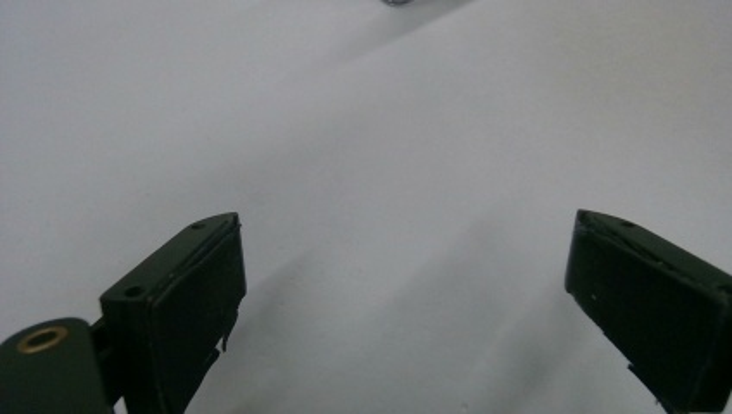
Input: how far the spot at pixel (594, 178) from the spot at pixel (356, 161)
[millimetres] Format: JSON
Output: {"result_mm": 90}
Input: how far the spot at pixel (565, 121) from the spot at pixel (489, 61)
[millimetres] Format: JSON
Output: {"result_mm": 46}
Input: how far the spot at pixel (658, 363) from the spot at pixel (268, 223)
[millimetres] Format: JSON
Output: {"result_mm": 106}
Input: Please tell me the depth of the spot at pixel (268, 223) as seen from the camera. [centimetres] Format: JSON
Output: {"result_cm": 12.5}
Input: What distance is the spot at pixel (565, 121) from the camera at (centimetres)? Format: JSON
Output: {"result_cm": 15.6}
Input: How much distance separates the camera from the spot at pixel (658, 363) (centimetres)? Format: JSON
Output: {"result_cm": 6.8}
